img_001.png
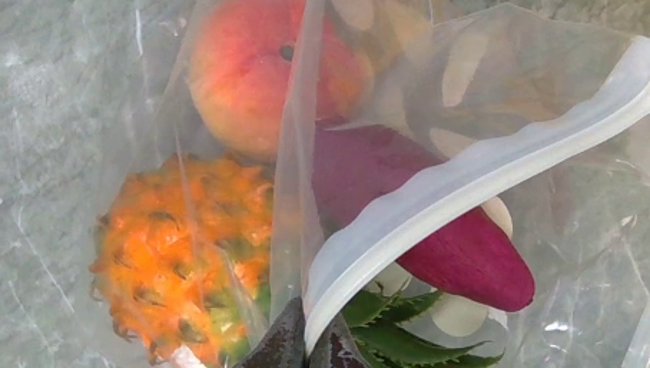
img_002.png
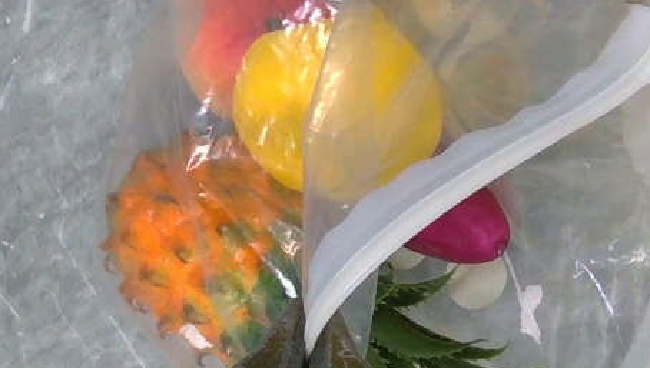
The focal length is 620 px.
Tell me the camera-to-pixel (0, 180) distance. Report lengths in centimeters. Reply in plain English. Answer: 34.4cm from the camera.
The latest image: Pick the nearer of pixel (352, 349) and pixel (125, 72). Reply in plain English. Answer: Should be pixel (352, 349).
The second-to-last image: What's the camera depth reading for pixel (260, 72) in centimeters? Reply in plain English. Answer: Around 26.6cm.
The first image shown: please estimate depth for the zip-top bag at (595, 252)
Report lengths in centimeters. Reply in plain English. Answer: 33.7cm.
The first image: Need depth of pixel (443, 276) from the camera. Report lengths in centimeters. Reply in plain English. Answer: Maybe 23.9cm.
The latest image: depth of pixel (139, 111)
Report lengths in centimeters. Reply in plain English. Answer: It's 33.4cm away.
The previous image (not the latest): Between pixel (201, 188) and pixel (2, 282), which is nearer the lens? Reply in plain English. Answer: Pixel (201, 188) is closer.
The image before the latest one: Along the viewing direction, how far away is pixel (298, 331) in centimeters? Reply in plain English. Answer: Maybe 11.7cm.
